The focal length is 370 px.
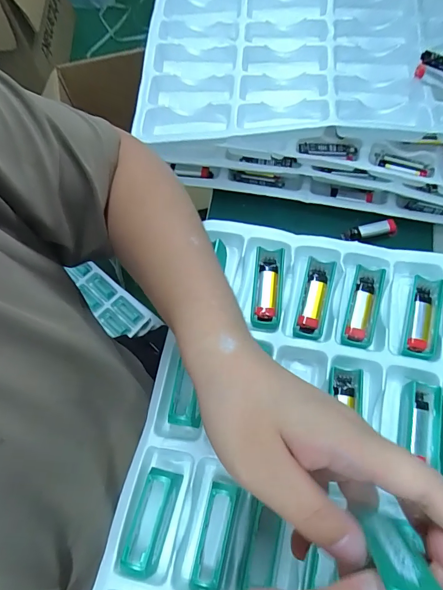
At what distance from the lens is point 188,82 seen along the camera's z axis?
0.53 m

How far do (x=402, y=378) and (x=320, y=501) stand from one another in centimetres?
21.1

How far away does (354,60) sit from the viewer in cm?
51.9

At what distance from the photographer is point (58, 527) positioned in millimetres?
255

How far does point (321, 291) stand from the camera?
0.36 metres

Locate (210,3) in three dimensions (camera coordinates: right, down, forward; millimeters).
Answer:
(-11, -391, 591)

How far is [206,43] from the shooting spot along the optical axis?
0.56m

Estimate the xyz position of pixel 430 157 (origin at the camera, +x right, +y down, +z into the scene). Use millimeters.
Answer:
(254, -156, 470)

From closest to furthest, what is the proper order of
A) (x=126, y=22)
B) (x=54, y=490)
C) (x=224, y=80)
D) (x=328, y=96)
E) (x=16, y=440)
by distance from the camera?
(x=16, y=440) < (x=54, y=490) < (x=328, y=96) < (x=224, y=80) < (x=126, y=22)

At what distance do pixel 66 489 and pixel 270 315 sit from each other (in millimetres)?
225

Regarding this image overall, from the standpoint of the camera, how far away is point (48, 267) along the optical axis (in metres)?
0.28

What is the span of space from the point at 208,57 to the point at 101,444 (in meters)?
0.50

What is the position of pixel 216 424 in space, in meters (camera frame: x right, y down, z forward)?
(-0.002, 0.070, 0.182)

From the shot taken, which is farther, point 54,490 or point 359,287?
point 359,287

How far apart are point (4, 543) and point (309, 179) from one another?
48.2 centimetres

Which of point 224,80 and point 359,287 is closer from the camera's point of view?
point 359,287

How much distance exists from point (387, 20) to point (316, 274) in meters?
0.41

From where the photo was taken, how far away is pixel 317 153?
1.573 ft

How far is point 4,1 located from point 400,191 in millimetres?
1741

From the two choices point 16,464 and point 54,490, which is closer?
point 16,464

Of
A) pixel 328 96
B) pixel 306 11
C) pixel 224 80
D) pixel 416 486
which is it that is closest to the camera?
pixel 416 486

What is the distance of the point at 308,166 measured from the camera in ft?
1.60

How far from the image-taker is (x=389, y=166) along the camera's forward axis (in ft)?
1.53
